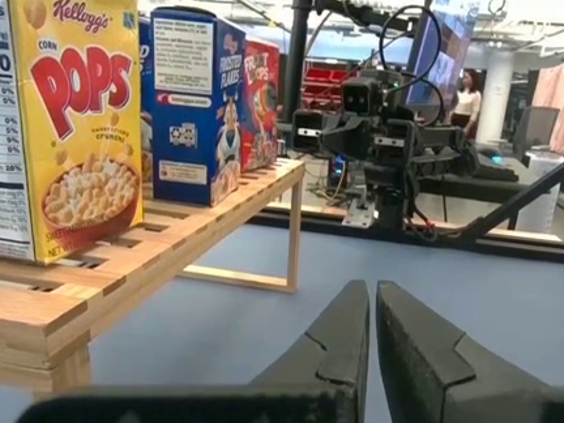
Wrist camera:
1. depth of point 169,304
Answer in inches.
19.7in
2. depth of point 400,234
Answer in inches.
29.0in
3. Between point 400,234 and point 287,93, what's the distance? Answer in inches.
26.8in
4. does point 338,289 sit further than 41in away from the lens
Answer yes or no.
no
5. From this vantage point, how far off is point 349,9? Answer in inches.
47.4in
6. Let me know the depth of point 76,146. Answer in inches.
7.7in
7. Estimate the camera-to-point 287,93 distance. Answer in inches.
49.7in
